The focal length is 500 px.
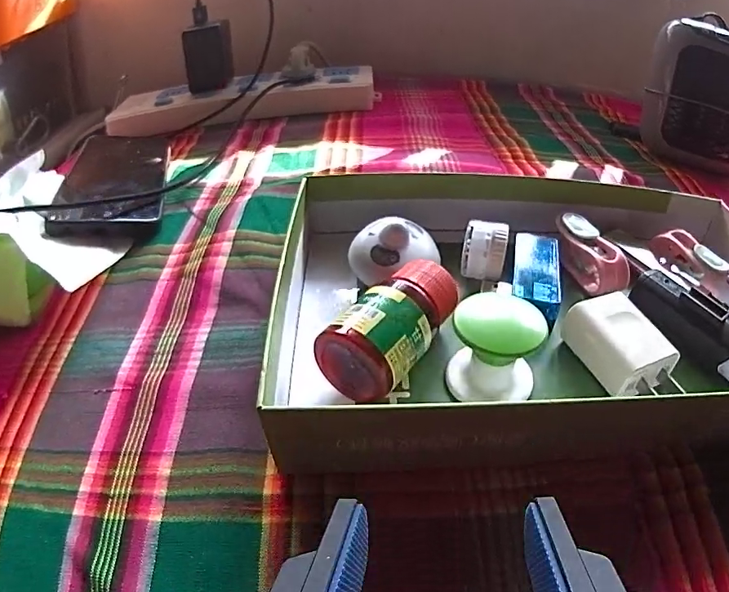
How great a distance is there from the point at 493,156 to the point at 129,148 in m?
0.280

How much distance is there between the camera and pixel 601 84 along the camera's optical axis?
511mm

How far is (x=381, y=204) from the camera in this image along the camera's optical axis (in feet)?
0.841

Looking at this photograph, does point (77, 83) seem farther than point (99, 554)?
Yes

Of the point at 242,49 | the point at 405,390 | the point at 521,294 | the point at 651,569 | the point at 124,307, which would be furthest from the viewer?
the point at 242,49

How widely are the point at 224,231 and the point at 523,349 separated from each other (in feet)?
0.596

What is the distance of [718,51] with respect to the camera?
0.994ft

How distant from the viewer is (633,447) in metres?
0.151

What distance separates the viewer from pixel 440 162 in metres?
0.330

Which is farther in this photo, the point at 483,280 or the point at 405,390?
the point at 483,280

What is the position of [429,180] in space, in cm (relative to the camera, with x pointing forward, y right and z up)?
(24.9, 3.1, 5.9)

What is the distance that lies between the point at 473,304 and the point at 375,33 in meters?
0.445

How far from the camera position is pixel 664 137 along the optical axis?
362 millimetres

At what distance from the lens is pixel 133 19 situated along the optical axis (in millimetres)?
492

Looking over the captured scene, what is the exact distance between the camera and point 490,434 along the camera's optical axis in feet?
0.466

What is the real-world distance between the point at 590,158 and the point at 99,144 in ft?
1.280

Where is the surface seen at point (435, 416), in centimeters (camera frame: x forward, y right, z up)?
(13.7, 2.0, -3.3)
